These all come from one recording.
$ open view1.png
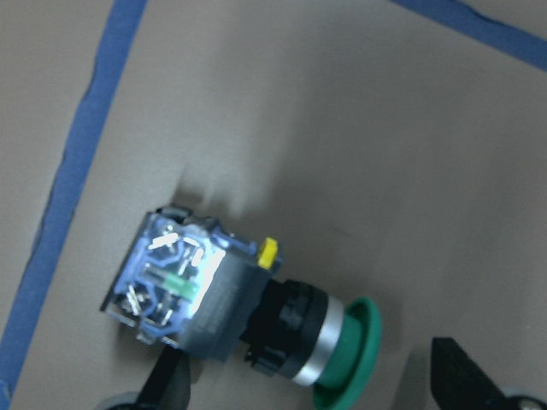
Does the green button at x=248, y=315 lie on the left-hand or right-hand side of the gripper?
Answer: Confirmed: left.
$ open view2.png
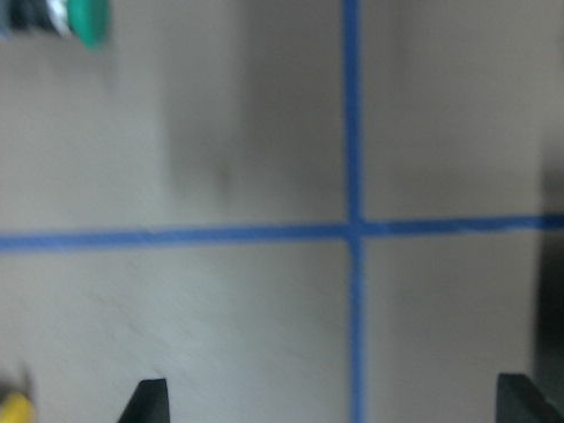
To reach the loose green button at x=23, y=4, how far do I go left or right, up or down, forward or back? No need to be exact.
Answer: I'd say 5 inches to the left, 5 inches up and 4 inches forward.
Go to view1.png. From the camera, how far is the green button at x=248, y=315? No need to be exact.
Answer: Looks like 5 inches.
